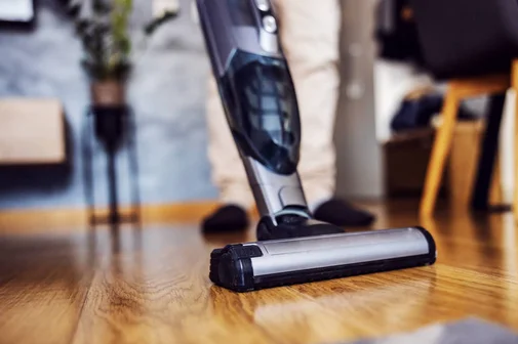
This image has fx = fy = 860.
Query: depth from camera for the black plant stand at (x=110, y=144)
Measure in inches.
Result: Roughly 127.3 in from the viewpoint.
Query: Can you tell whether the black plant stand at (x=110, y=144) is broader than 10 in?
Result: no
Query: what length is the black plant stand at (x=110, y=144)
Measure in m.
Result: Somewhere around 0.452 m.
